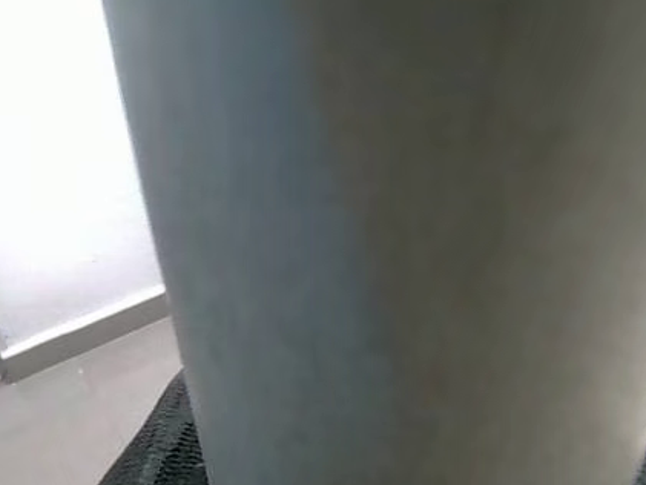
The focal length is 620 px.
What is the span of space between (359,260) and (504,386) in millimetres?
16

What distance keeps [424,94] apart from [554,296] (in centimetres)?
1.8

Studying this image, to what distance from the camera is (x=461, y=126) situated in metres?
0.039

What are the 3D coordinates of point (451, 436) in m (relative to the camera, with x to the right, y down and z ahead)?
(0.011, 0.016, 0.049)

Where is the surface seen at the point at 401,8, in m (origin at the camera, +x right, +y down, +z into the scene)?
(0.005, -0.014, 0.037)

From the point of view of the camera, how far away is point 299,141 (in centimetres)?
4.1

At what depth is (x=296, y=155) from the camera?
42 millimetres

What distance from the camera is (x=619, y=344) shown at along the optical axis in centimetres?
4.8

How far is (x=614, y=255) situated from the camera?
4.4 cm

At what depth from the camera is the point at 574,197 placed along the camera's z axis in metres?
0.041

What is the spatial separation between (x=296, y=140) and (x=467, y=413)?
0.084 ft

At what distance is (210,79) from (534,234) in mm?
24

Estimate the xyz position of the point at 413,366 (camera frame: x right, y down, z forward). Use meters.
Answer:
(0.007, 0.010, 0.047)

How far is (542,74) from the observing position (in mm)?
38

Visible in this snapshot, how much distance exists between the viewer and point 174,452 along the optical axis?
6.6 cm

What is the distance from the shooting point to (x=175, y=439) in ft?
0.222
